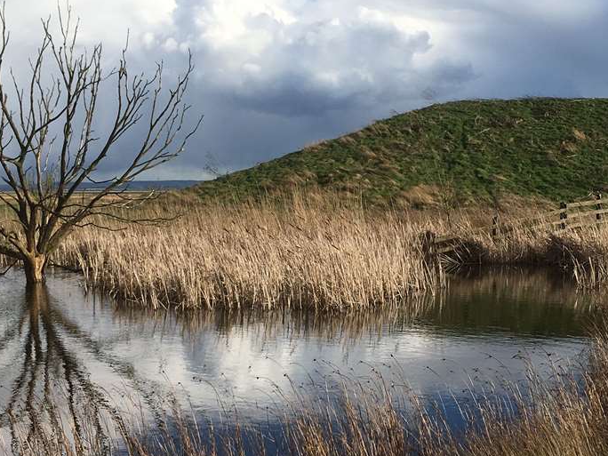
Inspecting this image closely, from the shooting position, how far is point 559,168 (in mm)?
46703

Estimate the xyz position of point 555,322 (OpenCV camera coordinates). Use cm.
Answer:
(459, 172, 1574)

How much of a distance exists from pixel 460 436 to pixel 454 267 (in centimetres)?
1618

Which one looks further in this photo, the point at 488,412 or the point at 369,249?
the point at 369,249

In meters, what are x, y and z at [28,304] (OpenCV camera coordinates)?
(-5.79, 1.63, 19.26)

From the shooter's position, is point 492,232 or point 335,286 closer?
point 335,286

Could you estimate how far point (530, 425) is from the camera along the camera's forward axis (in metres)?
7.30

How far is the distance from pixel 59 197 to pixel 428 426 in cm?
1493

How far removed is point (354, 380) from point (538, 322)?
19.4ft

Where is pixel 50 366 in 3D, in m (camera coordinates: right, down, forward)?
(-3.71, 2.06, 13.37)

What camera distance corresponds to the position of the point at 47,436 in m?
9.27

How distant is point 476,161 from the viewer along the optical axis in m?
48.9

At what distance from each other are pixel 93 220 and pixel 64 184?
663 cm

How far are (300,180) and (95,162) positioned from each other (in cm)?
2797

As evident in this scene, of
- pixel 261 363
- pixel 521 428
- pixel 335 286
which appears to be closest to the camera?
pixel 521 428

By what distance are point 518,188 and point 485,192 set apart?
1.77 metres

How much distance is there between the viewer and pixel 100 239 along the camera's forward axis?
80.0 ft

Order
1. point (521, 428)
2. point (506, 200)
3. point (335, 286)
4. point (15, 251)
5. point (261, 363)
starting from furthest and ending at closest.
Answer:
point (506, 200)
point (15, 251)
point (335, 286)
point (261, 363)
point (521, 428)

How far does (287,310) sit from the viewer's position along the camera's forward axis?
18.1 meters

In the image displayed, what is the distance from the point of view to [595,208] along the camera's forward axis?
29.0 m

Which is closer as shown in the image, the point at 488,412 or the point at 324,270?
the point at 488,412

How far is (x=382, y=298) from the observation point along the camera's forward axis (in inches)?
738

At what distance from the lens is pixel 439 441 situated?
734 centimetres
